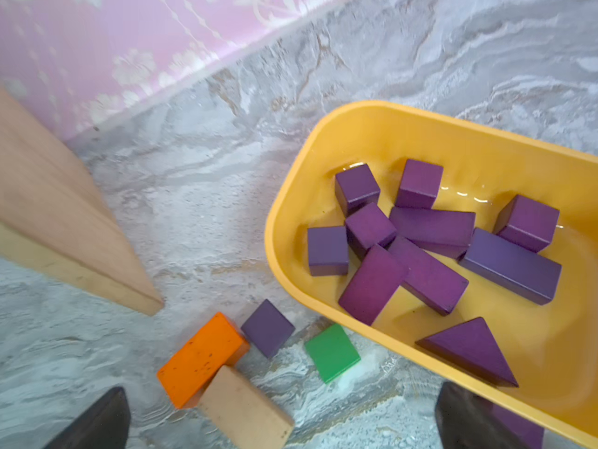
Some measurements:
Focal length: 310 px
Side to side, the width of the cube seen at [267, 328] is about 0.032 m.
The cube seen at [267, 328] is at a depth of 0.238 m.
